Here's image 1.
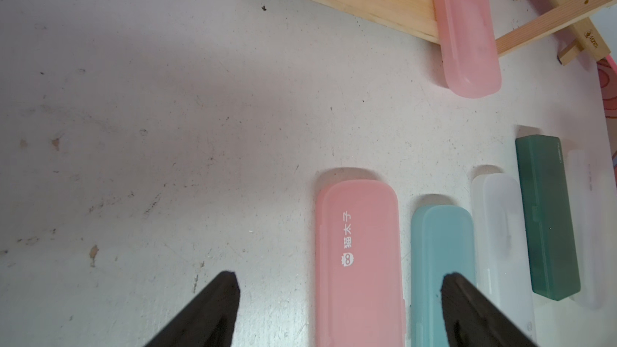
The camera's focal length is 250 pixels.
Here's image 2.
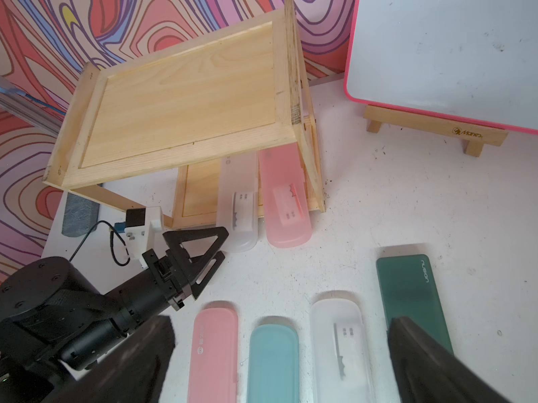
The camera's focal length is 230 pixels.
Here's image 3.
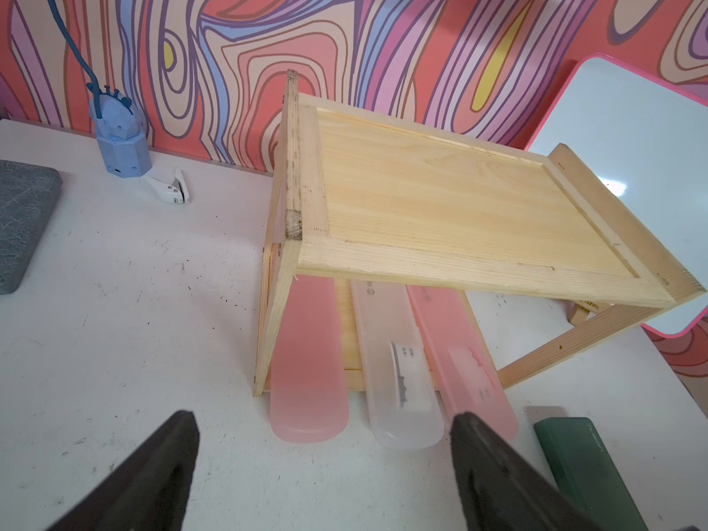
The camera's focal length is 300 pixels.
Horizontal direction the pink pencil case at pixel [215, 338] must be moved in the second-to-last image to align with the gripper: right.
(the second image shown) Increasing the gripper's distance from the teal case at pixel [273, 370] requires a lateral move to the right.
